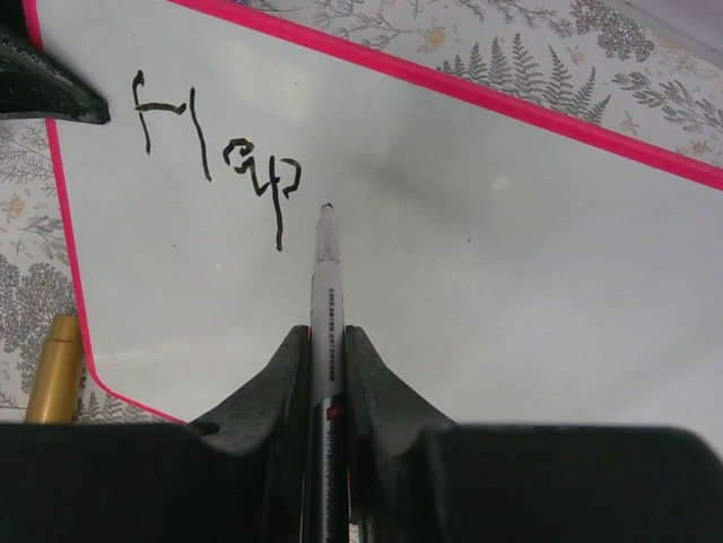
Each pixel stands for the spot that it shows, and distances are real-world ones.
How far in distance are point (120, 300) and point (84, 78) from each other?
0.14m

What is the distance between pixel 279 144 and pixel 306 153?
0.040 feet

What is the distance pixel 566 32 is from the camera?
44.3 cm

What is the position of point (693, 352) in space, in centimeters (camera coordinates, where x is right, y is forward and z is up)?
(14.2, 21.7, -3.5)

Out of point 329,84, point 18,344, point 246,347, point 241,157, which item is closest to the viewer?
point 329,84

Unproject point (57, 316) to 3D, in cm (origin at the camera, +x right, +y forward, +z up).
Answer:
(-24.0, 36.8, -3.5)

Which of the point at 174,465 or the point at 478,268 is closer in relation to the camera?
the point at 174,465

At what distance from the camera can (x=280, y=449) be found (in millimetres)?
66

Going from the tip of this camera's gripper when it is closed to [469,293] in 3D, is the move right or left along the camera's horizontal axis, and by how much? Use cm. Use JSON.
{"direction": "right", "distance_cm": 5.9}

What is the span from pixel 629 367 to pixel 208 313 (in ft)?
0.71

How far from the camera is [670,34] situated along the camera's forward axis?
0.45 meters

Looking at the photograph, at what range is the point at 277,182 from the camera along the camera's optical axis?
0.704 ft

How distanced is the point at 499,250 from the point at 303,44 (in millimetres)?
113

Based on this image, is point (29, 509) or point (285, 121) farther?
point (285, 121)

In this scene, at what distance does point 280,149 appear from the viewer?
20.5cm

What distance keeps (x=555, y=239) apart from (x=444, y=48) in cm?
29.9

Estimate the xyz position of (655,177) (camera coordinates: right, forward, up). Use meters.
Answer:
(0.102, 0.176, 0.033)

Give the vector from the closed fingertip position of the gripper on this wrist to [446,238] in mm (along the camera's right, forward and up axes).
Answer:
(47, 63, 34)

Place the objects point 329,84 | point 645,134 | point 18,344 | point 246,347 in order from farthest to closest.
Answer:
point 645,134
point 18,344
point 246,347
point 329,84

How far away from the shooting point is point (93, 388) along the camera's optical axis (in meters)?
0.38

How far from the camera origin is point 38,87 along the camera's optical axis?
0.20 meters

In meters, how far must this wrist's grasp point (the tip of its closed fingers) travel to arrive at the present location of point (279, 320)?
0.12

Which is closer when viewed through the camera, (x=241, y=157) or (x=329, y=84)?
(x=329, y=84)

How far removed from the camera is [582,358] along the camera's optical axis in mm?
234

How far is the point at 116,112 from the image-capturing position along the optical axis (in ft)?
0.69

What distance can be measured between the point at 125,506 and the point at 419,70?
173 millimetres

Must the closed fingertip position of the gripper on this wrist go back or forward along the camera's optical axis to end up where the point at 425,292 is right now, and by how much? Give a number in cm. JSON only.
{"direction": "forward", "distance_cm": 8.3}
